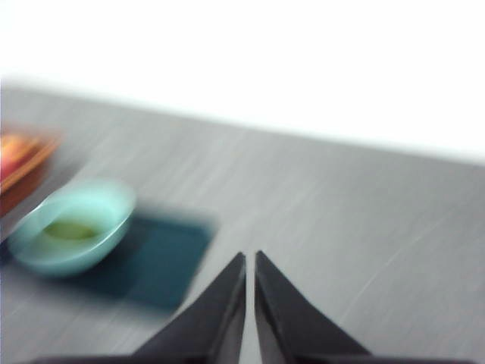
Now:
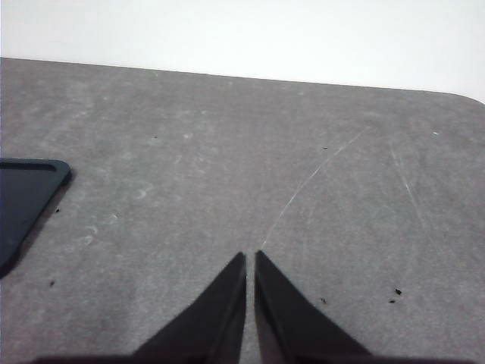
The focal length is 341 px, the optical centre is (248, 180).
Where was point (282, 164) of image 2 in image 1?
[370, 240]
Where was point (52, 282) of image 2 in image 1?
hidden
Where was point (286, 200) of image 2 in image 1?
[368, 277]
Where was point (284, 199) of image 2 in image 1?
[367, 276]
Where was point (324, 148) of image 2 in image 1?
[410, 226]
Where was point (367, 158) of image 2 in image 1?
[449, 243]
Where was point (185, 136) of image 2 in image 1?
[293, 200]
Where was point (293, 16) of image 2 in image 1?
[401, 92]
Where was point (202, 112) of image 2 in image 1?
[308, 175]
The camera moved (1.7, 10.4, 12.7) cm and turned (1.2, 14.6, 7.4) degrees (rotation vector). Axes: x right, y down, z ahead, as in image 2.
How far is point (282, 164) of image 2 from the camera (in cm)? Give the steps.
Same point in image 1: (370, 240)
Lens distortion: small
With the camera's turn undone = (370, 240) rotated by (-1.2, -14.6, -7.4) degrees = (285, 234)
Disparity in y = 234 - 164 = 70 px
Pixels from centre = 234 - 180 = 54 px
Depth = (focal length * move down - pixels from centre * move ahead) / disparity = (341 * 10.4 - 54 * 12.7) / 70 = (3546.4 - 685.8) / 70 = 2860.6 / 70 = 40.9 cm
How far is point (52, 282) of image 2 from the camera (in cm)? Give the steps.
Same point in image 1: hidden, so can't triangulate
Estimated depth: about 24.6 cm
